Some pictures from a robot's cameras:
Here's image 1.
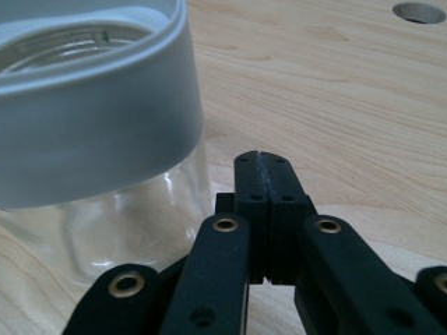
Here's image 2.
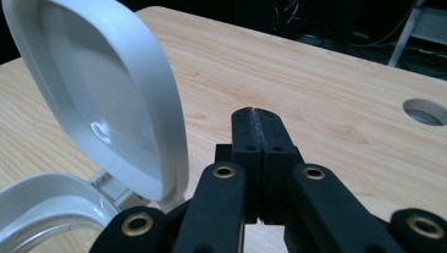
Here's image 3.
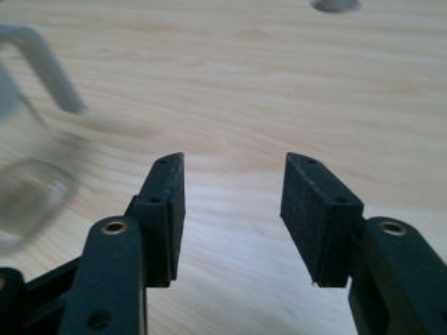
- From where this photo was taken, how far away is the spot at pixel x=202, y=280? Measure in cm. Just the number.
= 15.0
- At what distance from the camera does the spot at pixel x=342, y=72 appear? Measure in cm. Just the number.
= 25.7
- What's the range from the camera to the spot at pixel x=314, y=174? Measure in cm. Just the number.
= 8.9
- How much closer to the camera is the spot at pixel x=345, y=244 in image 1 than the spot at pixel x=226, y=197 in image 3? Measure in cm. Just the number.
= 11.7
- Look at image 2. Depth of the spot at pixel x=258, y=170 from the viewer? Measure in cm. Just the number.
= 8.1
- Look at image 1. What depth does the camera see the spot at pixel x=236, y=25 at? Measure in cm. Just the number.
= 29.0
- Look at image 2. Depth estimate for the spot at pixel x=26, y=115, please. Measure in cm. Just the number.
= 32.5
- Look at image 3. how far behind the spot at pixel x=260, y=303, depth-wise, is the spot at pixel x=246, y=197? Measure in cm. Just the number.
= 3.8
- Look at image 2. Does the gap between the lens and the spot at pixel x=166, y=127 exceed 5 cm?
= Yes.
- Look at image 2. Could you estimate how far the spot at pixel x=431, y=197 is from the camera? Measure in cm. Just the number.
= 22.3
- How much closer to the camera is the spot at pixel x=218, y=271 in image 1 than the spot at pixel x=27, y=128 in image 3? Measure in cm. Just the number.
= 19.0
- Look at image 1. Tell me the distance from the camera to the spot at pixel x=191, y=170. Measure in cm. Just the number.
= 17.2
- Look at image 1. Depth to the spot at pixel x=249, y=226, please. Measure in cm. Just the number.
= 7.3
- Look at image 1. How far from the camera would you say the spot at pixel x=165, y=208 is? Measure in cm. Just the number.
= 15.8
